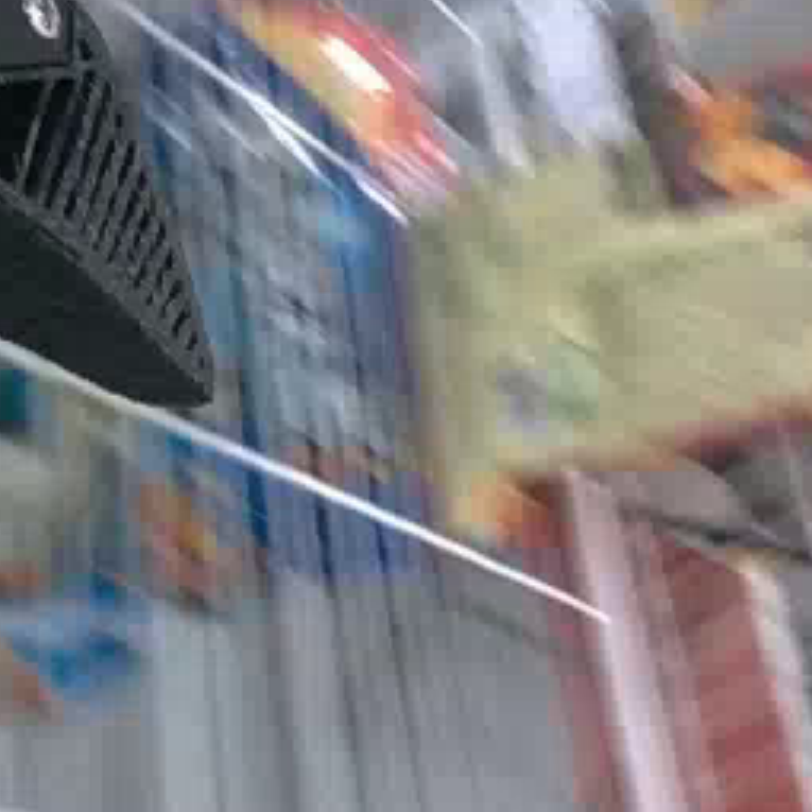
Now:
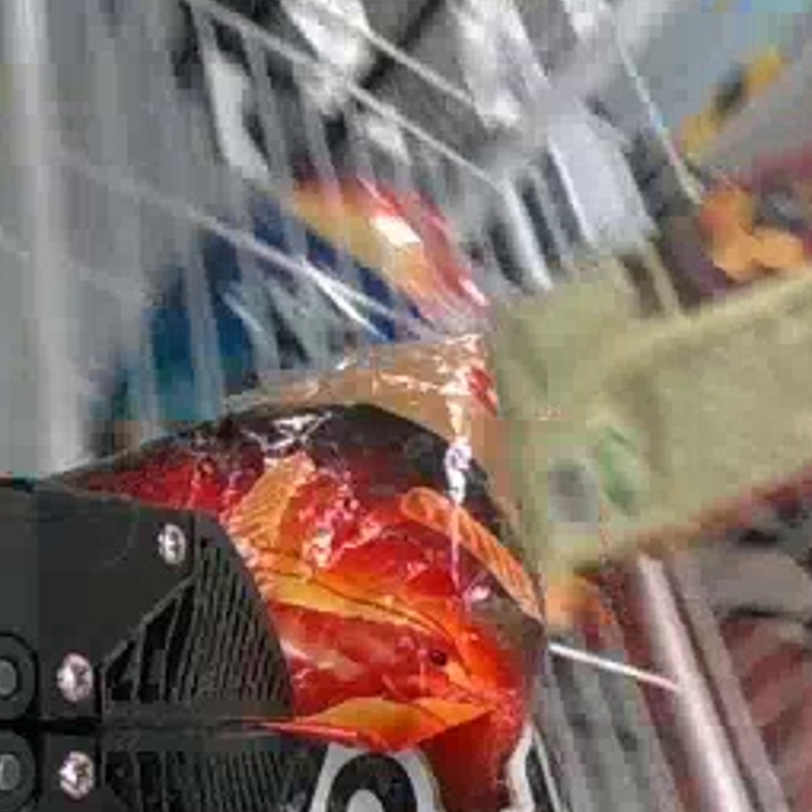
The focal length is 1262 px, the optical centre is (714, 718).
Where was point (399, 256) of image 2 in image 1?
[356, 96]
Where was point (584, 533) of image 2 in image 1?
[522, 438]
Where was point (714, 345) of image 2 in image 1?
[695, 261]
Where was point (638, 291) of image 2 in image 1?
[617, 187]
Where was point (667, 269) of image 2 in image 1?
[650, 167]
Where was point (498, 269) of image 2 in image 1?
[468, 134]
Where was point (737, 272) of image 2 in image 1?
[726, 182]
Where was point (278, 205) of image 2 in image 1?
[222, 8]
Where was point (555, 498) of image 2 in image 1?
[497, 395]
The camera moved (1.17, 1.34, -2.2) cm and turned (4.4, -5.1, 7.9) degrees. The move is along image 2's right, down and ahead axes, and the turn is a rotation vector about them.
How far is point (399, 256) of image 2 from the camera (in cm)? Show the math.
Same point in image 1: (356, 96)
Lens distortion: too large to triangulate
Depth: about 59.6 cm
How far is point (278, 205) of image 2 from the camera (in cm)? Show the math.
Same point in image 1: (222, 8)
Lens distortion: too large to triangulate
Depth: about 58.2 cm
